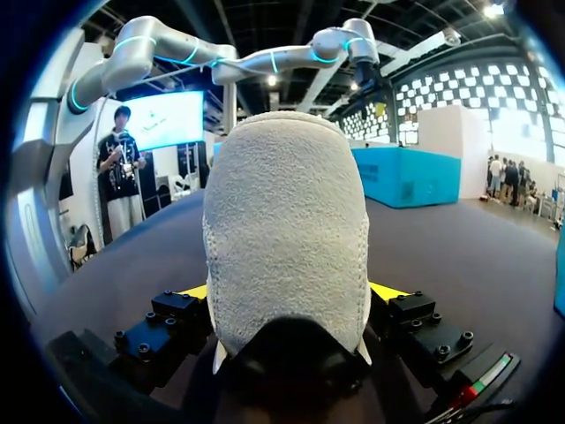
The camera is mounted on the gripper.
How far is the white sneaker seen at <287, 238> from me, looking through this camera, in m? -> 0.054 meters
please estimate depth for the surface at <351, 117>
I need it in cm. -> 675.4 centimeters
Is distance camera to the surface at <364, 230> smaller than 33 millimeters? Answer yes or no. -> no
